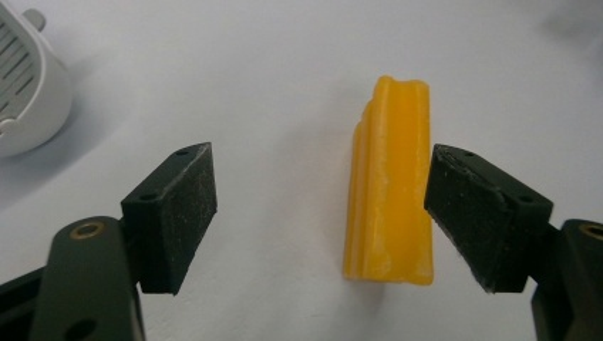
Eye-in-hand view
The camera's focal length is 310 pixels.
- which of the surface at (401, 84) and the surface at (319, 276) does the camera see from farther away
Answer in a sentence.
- The surface at (319, 276) lies farther out.
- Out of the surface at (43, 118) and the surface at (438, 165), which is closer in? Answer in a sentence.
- The surface at (438, 165) is closest.
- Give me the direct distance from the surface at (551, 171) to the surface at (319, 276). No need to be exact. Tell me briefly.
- Best guess: 19 cm.
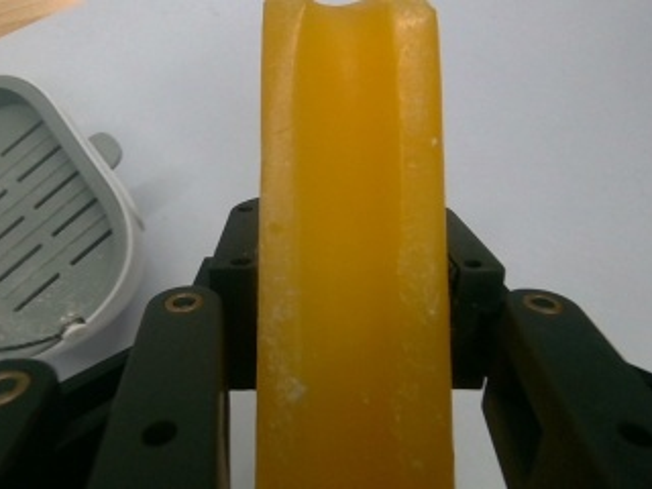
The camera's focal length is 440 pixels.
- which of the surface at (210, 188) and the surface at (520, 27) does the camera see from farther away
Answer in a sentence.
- The surface at (520, 27) lies farther out.
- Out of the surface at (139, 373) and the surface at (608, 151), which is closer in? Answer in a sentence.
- The surface at (139, 373) is closest.
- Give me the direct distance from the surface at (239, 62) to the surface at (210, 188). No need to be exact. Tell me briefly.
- Best guess: 9 cm.
